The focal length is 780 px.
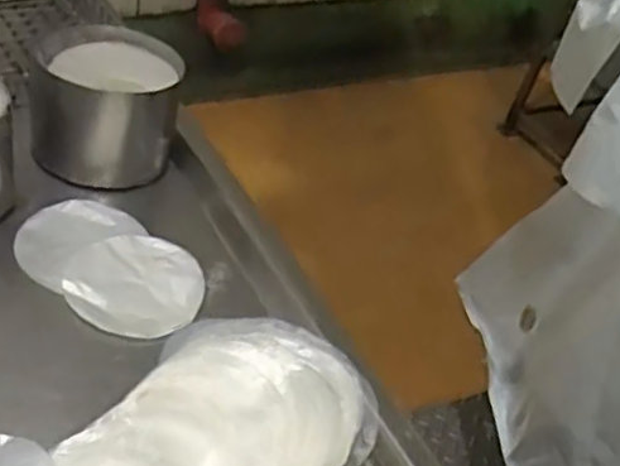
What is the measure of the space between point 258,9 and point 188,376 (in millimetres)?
2389

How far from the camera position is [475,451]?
4.274 feet

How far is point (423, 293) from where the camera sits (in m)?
1.99

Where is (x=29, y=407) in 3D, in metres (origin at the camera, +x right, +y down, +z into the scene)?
(-0.213, 0.132, 0.561)

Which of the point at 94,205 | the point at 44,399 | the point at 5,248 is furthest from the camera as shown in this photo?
the point at 94,205

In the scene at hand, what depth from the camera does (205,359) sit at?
571 millimetres

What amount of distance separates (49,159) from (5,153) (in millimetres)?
80

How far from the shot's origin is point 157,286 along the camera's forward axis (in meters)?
0.67

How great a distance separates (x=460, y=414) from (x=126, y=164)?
807 mm

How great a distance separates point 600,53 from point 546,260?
1.027 feet

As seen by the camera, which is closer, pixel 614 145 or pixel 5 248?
pixel 5 248

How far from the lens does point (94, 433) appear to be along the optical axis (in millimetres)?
527

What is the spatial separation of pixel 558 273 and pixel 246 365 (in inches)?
23.57

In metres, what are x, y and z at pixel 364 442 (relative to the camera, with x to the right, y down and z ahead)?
(0.041, 0.159, 0.588)

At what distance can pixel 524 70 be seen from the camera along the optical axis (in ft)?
9.00

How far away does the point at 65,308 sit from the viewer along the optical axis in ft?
2.08

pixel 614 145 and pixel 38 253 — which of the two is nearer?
pixel 38 253

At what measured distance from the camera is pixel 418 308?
196.7 cm

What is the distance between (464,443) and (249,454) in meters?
0.86

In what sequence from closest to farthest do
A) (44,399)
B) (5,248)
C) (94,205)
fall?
(44,399)
(5,248)
(94,205)

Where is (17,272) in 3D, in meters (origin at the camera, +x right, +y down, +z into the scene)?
(-0.252, 0.032, 0.643)

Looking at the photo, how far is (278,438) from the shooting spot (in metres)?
0.56
